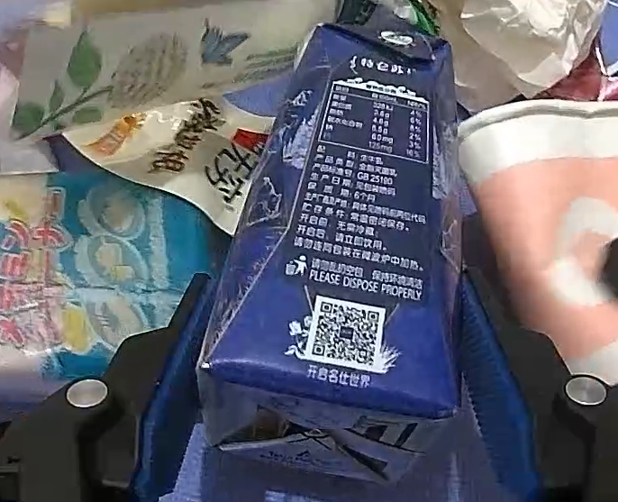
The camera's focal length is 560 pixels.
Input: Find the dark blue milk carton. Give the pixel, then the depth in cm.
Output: (344, 235), 10.5cm
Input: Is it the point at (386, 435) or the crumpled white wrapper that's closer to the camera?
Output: the point at (386, 435)
